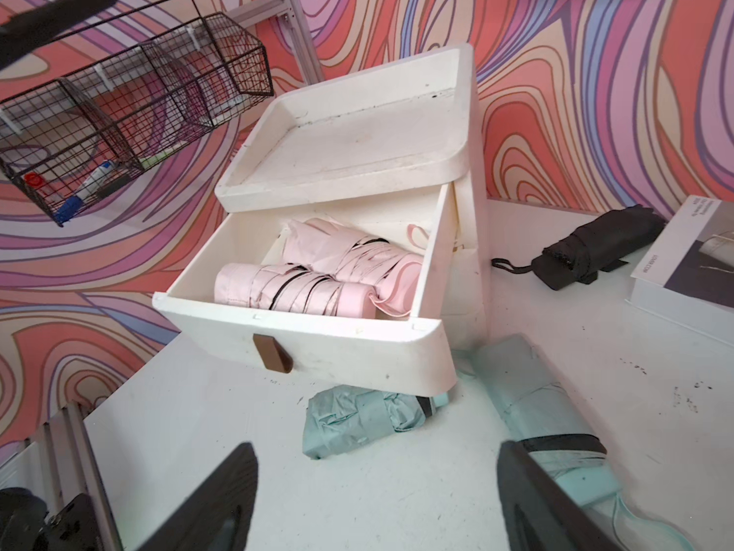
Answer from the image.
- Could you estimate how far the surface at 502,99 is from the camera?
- 544 millimetres
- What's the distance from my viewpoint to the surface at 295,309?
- 276 millimetres
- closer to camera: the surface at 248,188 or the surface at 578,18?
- the surface at 248,188
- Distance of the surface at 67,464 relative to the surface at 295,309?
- 502 millimetres
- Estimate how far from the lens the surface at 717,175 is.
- 420 millimetres
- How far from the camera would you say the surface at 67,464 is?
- 507 millimetres
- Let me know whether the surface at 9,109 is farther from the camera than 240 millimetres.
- yes
